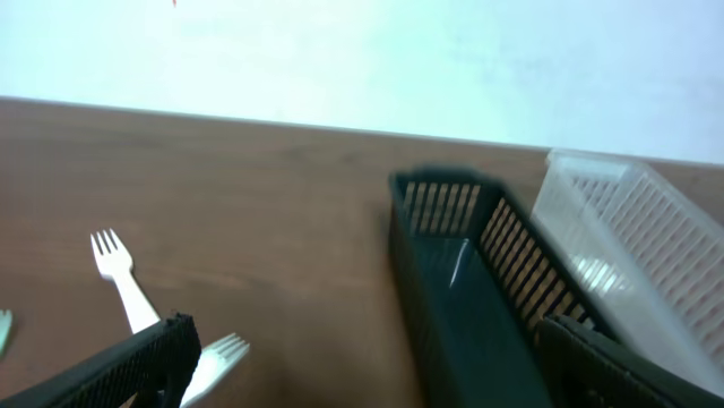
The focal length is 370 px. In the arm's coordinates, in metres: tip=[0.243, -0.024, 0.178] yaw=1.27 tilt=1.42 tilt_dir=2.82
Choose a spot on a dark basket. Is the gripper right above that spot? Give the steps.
Dark basket: pixel (483, 278)
Spot straight below the gripper: below the image
Offset right in the image ≈ 0.151 m
Offset up in the image ≈ 0.211 m
Image right, in the arm's axes = (cos(yaw), sin(yaw)) = (cos(1.27), sin(1.27)) = (0.296, 0.955)
Image up, in the arm's axes = (-sin(yaw), cos(yaw)) = (-0.955, 0.296)
Move = offset right · image right + offset up · image up = 0.151 · (0.296, 0.955) + 0.211 · (-0.955, 0.296) = (-0.157, 0.207) m
Target = tip + move = (0.243, -0.024) + (-0.157, 0.207) = (0.086, 0.183) m
Length of the move = √((-0.157)² + 0.207²) = 0.260 m
Lined up (within 0.02 m)? 0.260 ≥ 0.02, so no
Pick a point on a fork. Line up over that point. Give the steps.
Fork: pixel (114, 261)
Spot straight below the gripper: below the image
Offset right in the image ≈ -0.204 m
Offset up in the image ≈ 0.182 m
Image right, in the arm's axes = (cos(yaw), sin(yaw)) = (cos(1.27), sin(1.27)) = (0.296, 0.955)
Image up, in the arm's axes = (-sin(yaw), cos(yaw)) = (-0.955, 0.296)
Move = offset right · image right + offset up · image up = -0.204 · (0.296, 0.955) + 0.182 · (-0.955, 0.296) = (-0.234, -0.141) m
Target = tip + move = (0.243, -0.024) + (-0.234, -0.141) = (0.009, -0.165) m
Length of the move = √((-0.234)² + (-0.141)²) = 0.273 m
Lined up already (within 0.02 m)? 0.273 ≥ 0.02, so no
